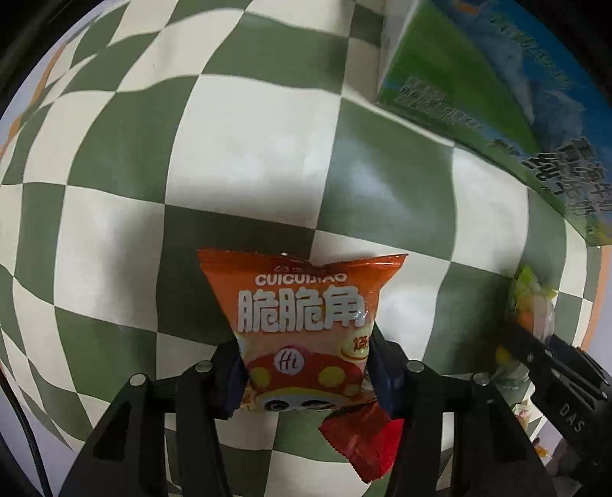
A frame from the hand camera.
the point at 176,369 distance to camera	10 cm
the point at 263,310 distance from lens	8 cm
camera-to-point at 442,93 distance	8 cm
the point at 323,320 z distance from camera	8 cm
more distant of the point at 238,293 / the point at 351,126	The point at 351,126
